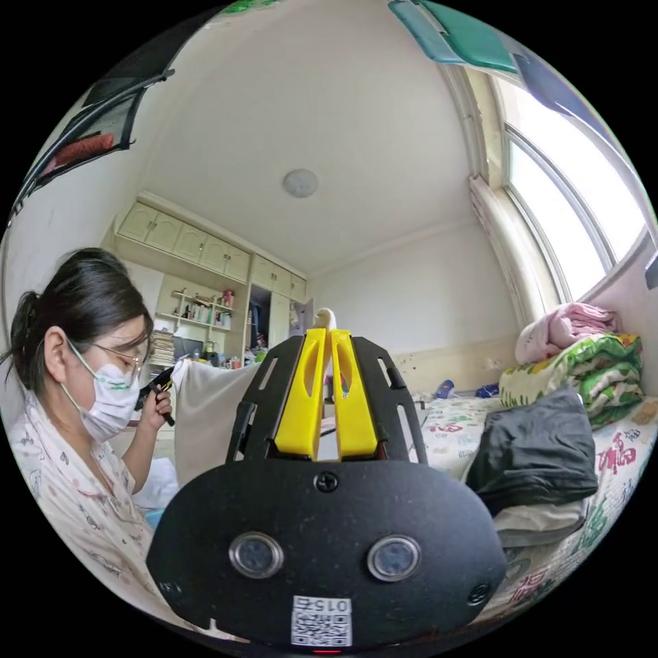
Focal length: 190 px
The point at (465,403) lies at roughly 163.3 centimeters from the camera.
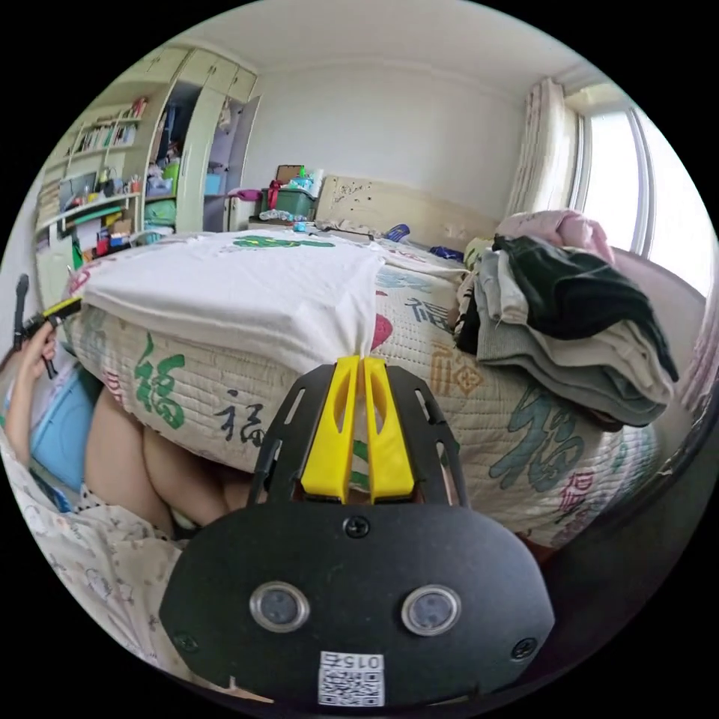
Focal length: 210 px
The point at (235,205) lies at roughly 188.7 centimeters from the camera.
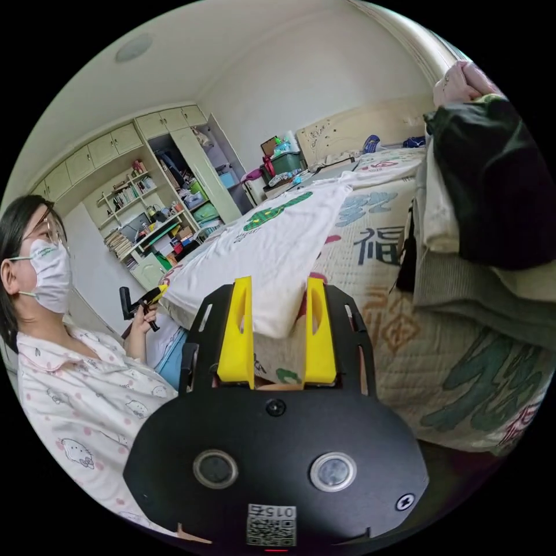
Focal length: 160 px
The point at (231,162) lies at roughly 290.5 centimeters from the camera.
